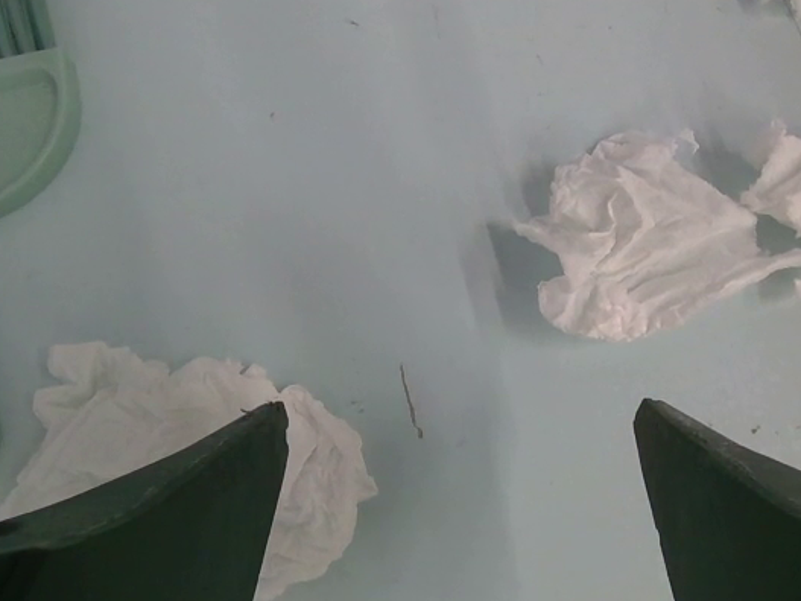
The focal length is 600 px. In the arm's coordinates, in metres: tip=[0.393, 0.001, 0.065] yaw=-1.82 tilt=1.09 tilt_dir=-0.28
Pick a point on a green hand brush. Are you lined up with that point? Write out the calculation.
Green hand brush: at (28, 79)
Going straight down, the gripper lands at: (456, 432)
Error right in the picture: about -0.147 m
Error up in the picture: about 0.118 m
Picture right, in the arm's axes = (cos(yaw), sin(yaw)) = (cos(-1.82), sin(-1.82)) = (-0.247, -0.969)
Picture up, in the arm's axes = (-sin(yaw), cos(yaw)) = (0.969, -0.247)
Move = error right * picture right + error up * picture up = -0.147 * (-0.247, -0.969) + 0.118 * (0.969, -0.247) = (0.151, 0.113) m
New position = tip + move = (0.393, 0.001) + (0.151, 0.113) = (0.544, 0.114) m
Distance to move = sqrt(0.151^2 + 0.113^2) = 0.189 m
Lined up (within 0.02 m)? 0.189 >= 0.02, so no
